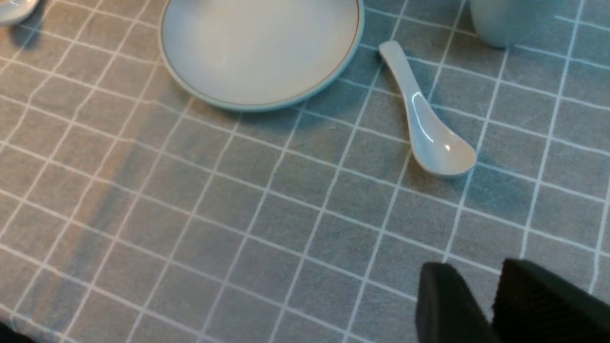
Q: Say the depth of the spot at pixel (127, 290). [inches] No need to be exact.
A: 13in
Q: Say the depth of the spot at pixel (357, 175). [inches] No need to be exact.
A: 14in
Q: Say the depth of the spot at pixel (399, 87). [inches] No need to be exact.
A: 15in
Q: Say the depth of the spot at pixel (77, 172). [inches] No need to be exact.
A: 15in
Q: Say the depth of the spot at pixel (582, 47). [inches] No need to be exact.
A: 15in
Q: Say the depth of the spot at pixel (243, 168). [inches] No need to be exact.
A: 14in
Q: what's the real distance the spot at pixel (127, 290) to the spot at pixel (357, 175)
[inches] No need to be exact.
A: 8in
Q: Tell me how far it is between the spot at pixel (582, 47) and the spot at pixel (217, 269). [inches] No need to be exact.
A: 14in
